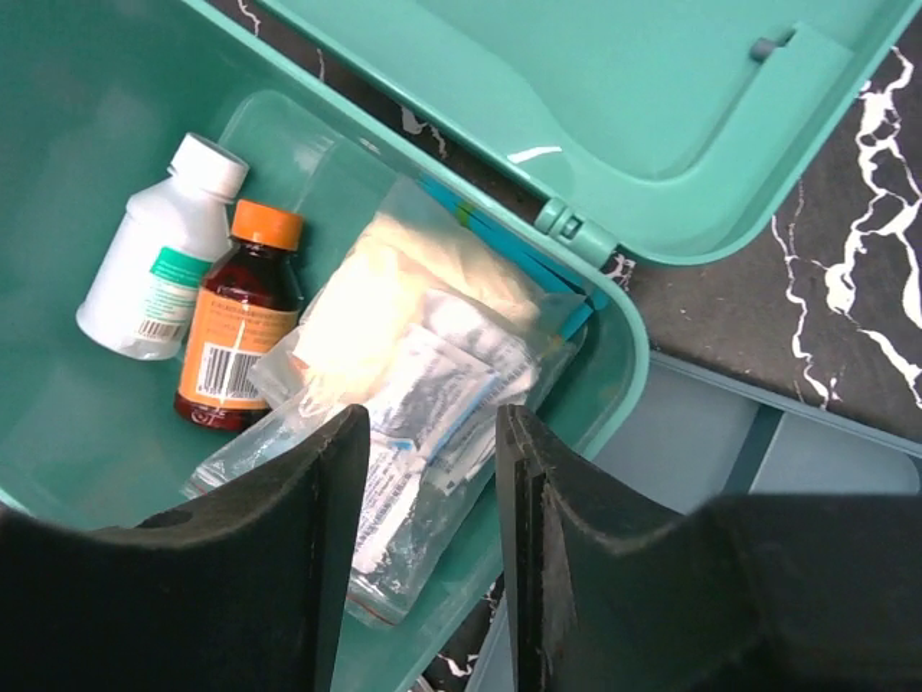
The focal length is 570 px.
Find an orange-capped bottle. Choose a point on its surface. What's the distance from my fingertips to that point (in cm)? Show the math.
Where the fingertips would meet: pixel (431, 415), depth ≈ 14.9 cm
Orange-capped bottle: pixel (248, 303), depth ≈ 23.6 cm
Forward = object depth - fingertip depth = 23.6 - 14.9 = 8.7 cm
Right of the fingertips ≈ -8.1 cm
Down from the fingertips ≈ -3.7 cm
Straight-line distance = √(forward² + right² + down²) = √(8.7² + (-8.1)² + (-3.7)²) = 12.4 cm
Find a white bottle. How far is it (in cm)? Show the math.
Position in the image: (136, 310)
Edge pixels: (115, 351), (217, 147)
Span in the image = √((217 - 115)² + (351 - 147)²) = 228 px
Real span ≈ 9.9 cm
Depth = focal length · real span / span in the image = 570 · 9.9 / 228 = 24.8 cm
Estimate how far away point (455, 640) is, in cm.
28.5
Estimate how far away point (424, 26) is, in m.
0.153
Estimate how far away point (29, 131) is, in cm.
19.4
